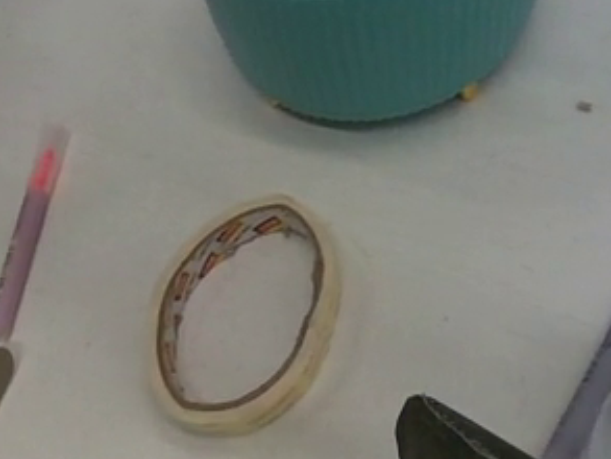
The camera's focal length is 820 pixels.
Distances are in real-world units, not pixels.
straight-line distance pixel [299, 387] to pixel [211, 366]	1.6 inches
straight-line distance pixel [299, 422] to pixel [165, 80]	7.8 inches
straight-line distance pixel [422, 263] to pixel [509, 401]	2.7 inches
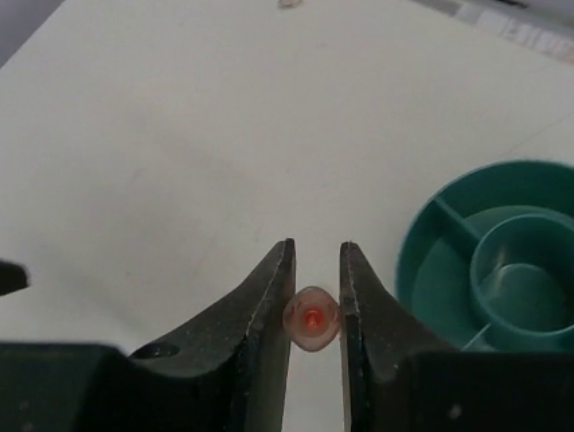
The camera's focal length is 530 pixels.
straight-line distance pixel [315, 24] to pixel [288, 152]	5.5 inches
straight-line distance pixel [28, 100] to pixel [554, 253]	21.7 inches
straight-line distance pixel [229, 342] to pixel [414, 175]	14.1 inches
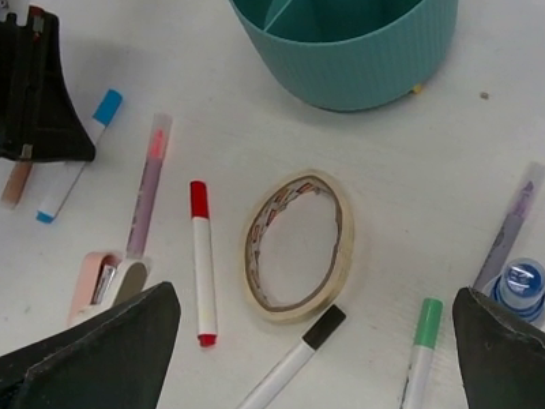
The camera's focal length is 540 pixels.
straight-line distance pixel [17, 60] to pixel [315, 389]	11.0 inches
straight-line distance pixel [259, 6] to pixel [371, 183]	6.1 inches
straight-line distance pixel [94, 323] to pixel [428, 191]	11.1 inches
